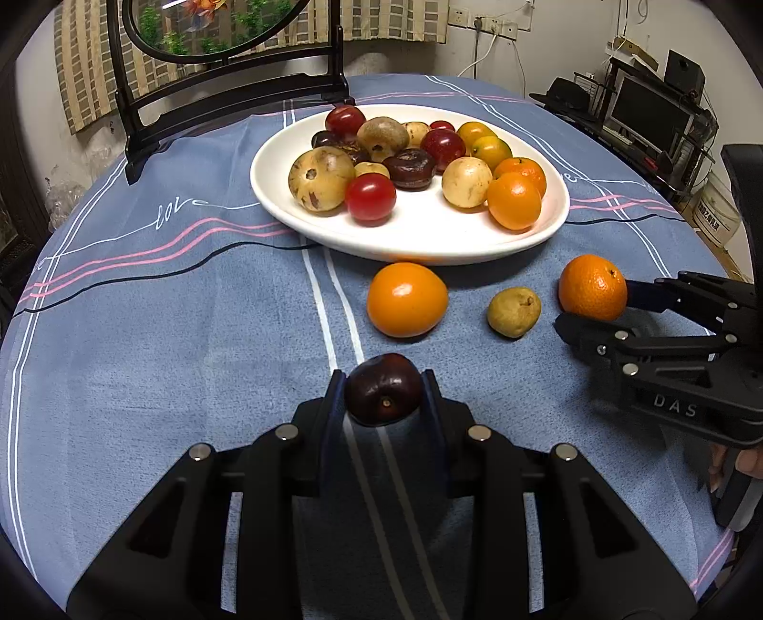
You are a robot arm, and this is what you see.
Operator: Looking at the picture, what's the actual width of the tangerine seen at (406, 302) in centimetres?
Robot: about 3.7 centimeters
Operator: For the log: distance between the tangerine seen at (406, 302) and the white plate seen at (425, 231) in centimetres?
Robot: about 7.7 centimeters
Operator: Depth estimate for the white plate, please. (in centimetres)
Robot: about 18.6 centimeters
